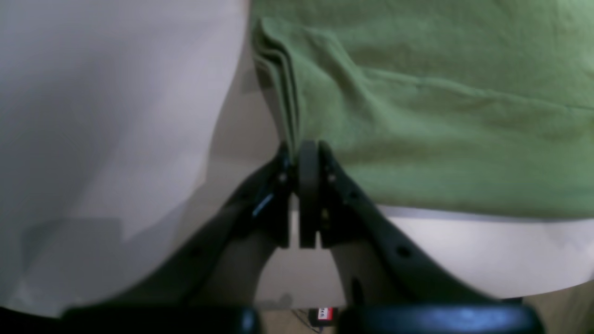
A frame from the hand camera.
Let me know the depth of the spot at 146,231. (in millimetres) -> 142 mm
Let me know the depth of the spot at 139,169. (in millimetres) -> 139 mm
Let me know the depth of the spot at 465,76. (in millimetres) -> 185 mm
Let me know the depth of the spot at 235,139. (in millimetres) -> 150 mm
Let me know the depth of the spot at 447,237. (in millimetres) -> 193 mm
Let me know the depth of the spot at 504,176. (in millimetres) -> 197 mm
